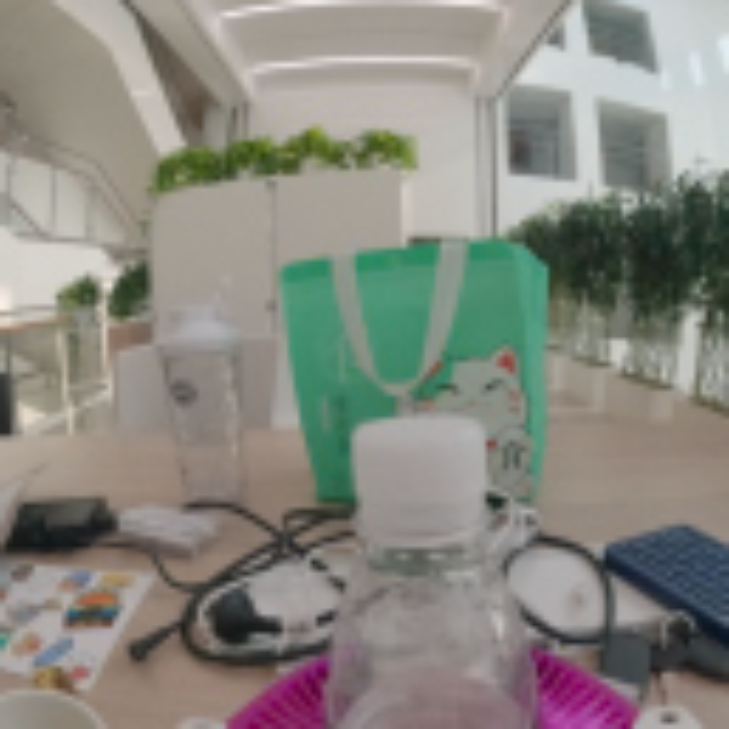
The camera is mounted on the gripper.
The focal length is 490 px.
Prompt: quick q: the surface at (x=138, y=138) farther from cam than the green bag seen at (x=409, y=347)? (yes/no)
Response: yes

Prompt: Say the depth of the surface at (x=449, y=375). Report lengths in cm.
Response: 44.1 centimeters

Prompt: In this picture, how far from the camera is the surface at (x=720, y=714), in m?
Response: 0.159 meters

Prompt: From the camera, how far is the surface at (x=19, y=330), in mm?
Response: 3675 millimeters

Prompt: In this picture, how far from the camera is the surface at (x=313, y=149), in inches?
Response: 107.5 inches

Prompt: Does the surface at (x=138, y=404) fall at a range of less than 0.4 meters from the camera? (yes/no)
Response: no

